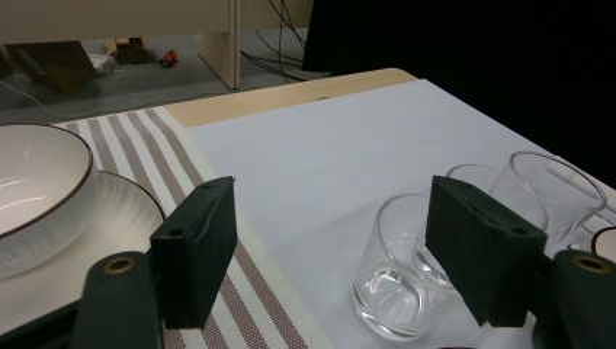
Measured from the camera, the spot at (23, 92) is 152.3 centimeters away.
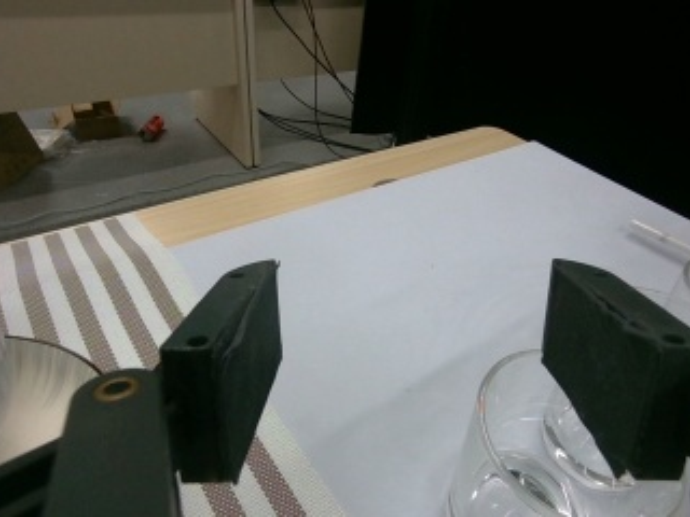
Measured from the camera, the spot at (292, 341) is 29.9 centimeters away.
